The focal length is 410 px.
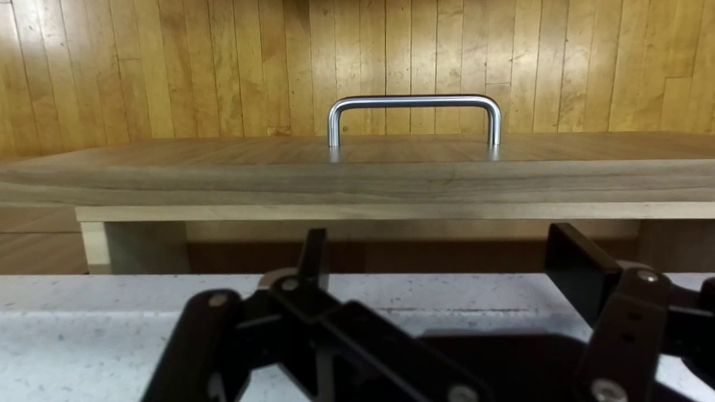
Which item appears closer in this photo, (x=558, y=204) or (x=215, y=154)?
(x=558, y=204)

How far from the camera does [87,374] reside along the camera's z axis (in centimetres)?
16.5

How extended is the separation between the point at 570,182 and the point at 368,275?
0.334 feet

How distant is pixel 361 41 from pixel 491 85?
1.035ft

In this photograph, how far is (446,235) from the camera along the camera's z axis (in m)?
0.301

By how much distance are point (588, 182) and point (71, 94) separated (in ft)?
3.821

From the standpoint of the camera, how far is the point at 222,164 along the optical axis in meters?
0.190

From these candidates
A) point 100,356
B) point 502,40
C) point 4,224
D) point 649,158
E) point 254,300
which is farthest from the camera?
point 502,40

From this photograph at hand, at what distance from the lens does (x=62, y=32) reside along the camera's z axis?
3.165ft

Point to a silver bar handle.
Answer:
[415,100]

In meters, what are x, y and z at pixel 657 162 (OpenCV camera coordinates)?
(0.134, -0.017, 0.185)

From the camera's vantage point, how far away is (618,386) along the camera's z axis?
0.072 m

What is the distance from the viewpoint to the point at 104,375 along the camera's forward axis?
165 mm

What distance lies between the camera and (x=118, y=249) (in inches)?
8.89

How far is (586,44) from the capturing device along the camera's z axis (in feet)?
3.013

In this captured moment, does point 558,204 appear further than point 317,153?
No

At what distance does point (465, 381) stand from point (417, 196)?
122 mm

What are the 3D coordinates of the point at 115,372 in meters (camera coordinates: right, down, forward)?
(-0.098, 0.069, 0.164)
